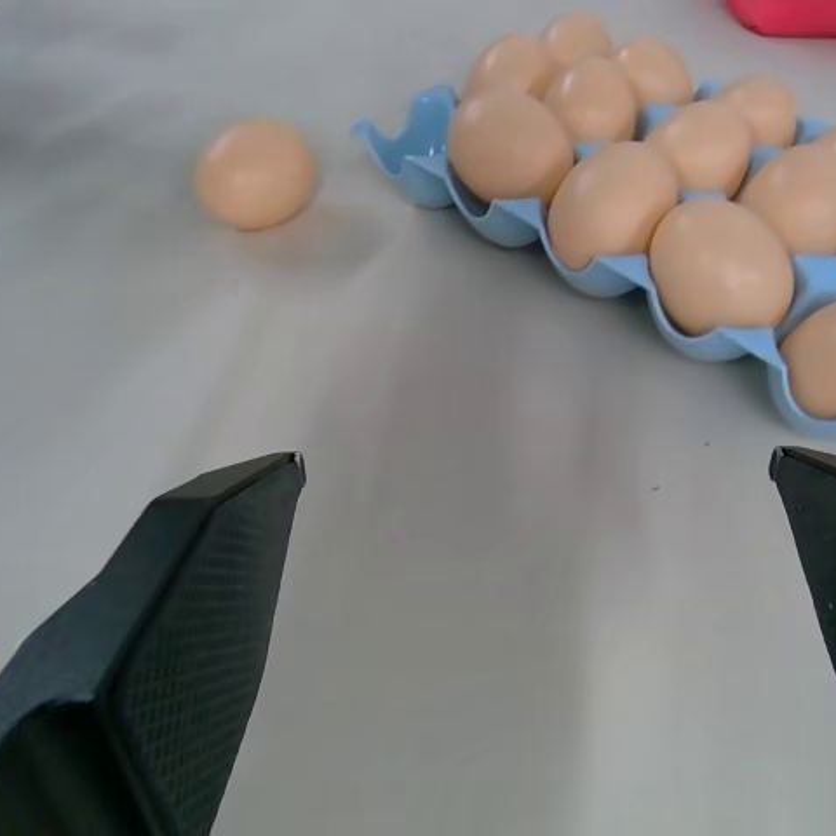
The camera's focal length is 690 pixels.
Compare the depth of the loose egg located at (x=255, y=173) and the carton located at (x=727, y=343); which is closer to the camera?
the carton

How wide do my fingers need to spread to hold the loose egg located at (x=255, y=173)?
4.8 cm

